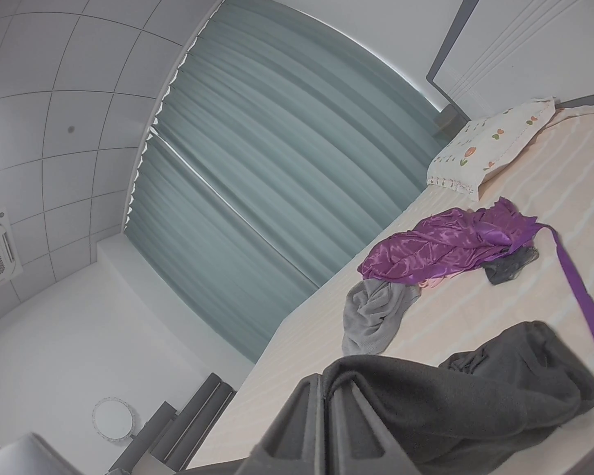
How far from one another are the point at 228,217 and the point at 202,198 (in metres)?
0.362

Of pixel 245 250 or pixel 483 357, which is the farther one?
pixel 245 250

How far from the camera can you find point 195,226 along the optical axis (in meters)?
2.214

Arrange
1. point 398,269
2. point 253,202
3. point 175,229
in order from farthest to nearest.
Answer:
point 175,229 > point 253,202 > point 398,269

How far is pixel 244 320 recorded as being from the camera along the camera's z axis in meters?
2.384

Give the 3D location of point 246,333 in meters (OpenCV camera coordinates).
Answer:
(-0.646, 1.168, 2.444)

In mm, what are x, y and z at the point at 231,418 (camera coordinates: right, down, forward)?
(-336, 830, 768)

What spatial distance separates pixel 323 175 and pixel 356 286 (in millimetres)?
1290

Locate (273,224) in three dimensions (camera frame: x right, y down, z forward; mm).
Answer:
(-206, -114, 1887)

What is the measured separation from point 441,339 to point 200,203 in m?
2.255

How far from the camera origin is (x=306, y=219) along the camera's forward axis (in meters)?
1.775

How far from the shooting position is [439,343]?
27.0cm

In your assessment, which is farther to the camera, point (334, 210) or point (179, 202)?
point (179, 202)

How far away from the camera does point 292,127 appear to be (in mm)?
1596

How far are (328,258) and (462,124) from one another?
1390 millimetres

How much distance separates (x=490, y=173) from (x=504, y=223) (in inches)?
11.75

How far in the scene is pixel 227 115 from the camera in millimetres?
1745

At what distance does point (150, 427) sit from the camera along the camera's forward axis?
1.370m

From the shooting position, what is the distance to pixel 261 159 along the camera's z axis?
1755 millimetres

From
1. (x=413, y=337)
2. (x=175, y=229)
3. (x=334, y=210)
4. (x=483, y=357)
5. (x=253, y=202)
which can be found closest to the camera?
(x=483, y=357)

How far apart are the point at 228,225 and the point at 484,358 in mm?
2101

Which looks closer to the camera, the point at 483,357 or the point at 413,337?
the point at 483,357
